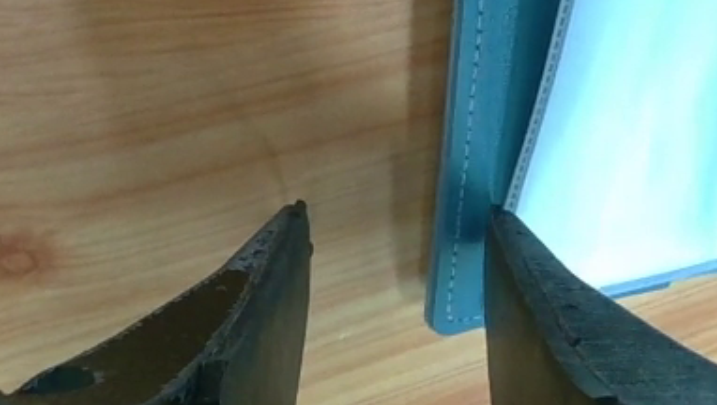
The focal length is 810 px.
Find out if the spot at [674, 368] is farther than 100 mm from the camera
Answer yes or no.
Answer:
no
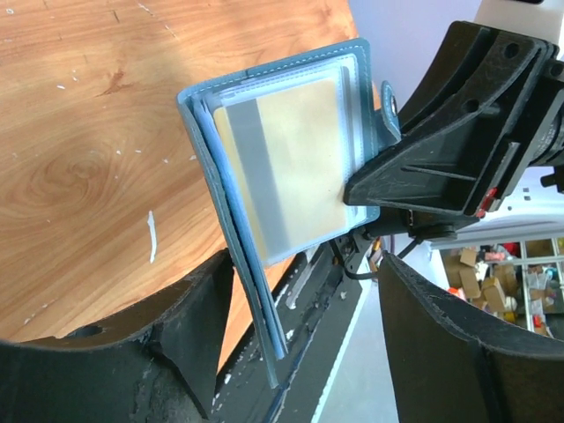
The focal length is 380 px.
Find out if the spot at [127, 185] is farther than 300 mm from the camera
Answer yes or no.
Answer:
no
